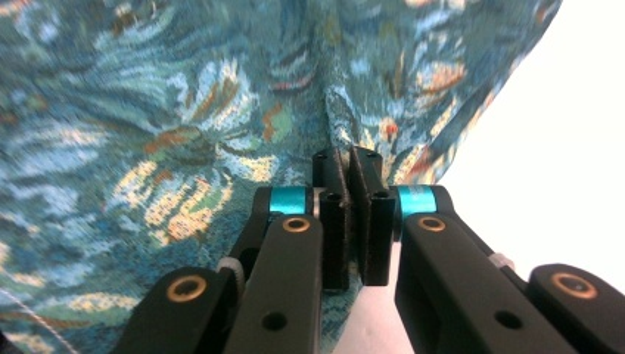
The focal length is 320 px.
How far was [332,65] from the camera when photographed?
0.539 ft

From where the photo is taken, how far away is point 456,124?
15.2cm

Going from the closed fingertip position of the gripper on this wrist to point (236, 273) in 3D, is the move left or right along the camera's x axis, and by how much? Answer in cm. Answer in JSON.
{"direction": "left", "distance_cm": 2.5}

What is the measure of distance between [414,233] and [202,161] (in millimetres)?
109

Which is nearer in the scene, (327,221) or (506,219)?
(327,221)

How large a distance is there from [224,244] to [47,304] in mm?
66

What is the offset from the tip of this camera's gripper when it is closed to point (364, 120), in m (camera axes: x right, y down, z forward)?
(0.017, -0.036, 0.043)

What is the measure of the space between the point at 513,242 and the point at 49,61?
0.776 feet

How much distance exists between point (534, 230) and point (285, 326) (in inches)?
4.80

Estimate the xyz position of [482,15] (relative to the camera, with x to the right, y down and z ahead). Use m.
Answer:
(0.094, -0.089, 0.173)

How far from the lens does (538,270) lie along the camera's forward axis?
0.202 ft

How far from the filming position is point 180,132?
0.509 ft

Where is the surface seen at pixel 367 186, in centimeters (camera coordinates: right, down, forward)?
(1.6, 0.2, 9.0)

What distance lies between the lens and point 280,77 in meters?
0.168

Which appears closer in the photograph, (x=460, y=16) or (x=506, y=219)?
(x=506, y=219)

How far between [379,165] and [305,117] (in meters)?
0.068

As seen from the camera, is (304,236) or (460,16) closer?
(304,236)

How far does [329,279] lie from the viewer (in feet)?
0.296

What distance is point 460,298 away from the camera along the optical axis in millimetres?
54

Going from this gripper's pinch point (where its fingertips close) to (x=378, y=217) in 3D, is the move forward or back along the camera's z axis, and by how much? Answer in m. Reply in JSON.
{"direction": "back", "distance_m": 0.026}

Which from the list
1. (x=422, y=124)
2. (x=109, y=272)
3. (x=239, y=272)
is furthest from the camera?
(x=422, y=124)

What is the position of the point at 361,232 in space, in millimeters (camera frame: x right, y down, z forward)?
(15, 16, 92)

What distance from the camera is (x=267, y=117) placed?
0.530 ft

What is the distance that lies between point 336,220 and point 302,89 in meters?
0.098

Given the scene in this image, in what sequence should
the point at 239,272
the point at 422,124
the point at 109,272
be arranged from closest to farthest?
the point at 239,272 → the point at 109,272 → the point at 422,124

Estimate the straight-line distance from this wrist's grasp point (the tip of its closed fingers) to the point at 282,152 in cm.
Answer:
5.1

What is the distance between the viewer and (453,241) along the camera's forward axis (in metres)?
0.069
